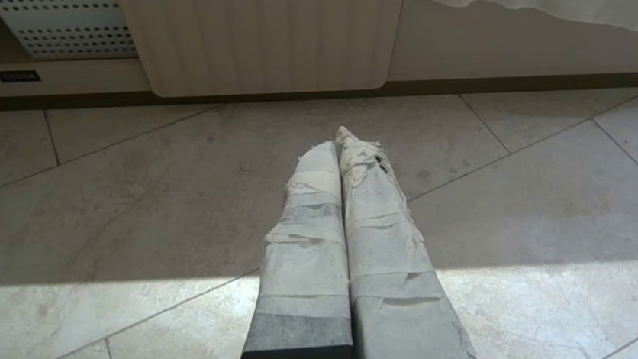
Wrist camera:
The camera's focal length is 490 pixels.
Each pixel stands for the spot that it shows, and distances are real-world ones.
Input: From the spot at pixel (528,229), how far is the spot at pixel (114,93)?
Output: That's roughly 770 mm.
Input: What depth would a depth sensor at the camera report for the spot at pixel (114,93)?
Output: I'd estimate 910 mm.
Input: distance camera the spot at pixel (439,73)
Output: About 906 mm from the camera.
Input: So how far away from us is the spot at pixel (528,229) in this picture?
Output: Roughly 811 mm from the viewpoint.
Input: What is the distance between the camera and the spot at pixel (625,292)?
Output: I'd estimate 760 mm.
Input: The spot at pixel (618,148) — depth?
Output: 902 mm or so.
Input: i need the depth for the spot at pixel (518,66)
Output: Looks like 903 mm.
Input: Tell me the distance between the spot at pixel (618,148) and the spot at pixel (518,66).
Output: About 232 mm apart.
